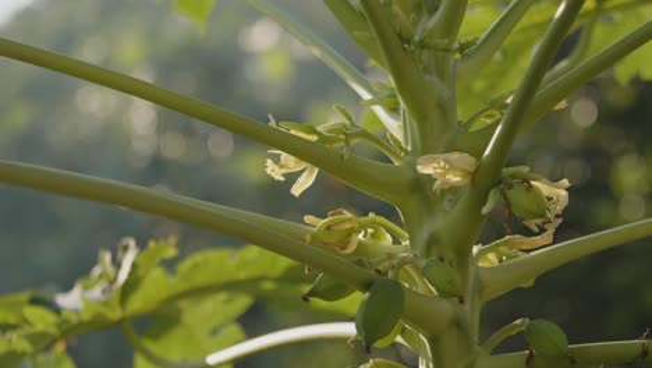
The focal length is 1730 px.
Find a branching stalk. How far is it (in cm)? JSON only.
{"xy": [505, 333], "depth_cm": 130.1}
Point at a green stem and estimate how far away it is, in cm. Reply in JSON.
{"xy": [376, 144], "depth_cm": 135.9}
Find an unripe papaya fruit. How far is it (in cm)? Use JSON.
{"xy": [379, 311], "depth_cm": 120.2}
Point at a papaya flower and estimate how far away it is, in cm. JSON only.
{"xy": [291, 162], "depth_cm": 137.0}
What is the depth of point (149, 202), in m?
1.166
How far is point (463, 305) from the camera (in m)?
1.303
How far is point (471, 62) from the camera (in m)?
1.432
